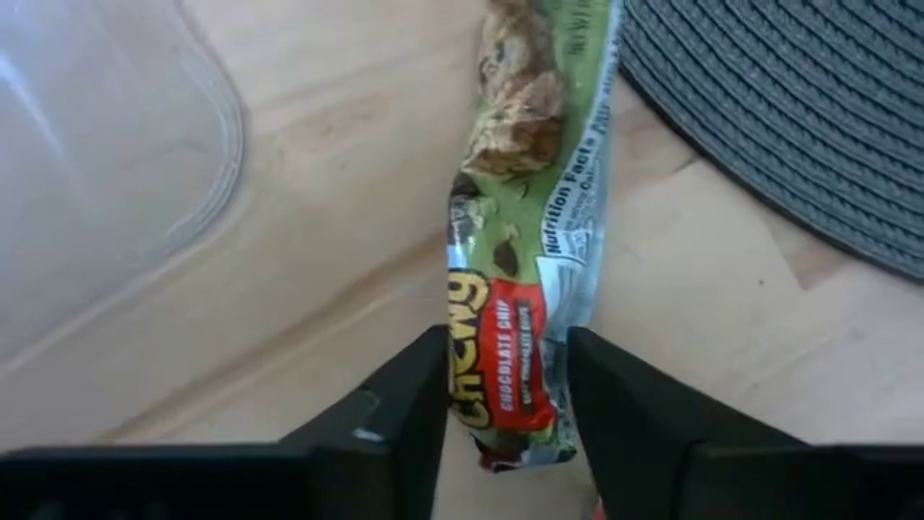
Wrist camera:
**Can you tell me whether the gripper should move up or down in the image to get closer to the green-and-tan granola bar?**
Up

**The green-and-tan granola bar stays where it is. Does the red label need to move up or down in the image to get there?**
Up

